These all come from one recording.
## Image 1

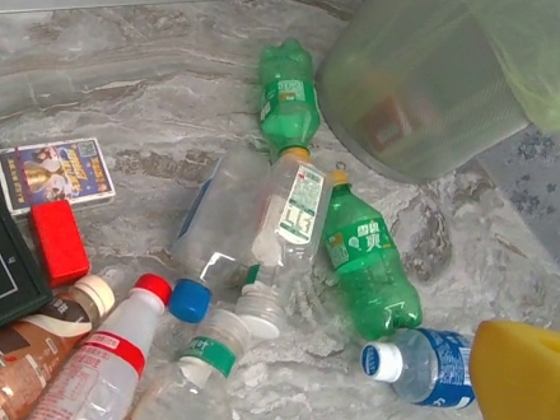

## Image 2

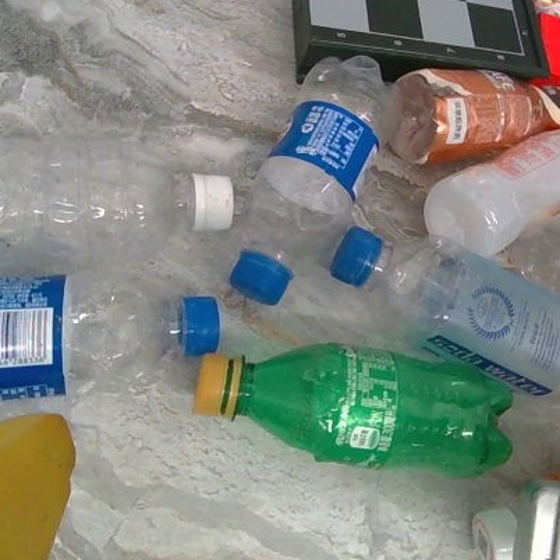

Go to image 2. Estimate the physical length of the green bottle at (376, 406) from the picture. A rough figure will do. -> Around 15 centimeters
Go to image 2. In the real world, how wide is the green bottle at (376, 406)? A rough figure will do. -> Around 5 centimeters
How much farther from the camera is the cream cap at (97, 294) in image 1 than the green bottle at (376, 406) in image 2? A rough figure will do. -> 11 centimeters
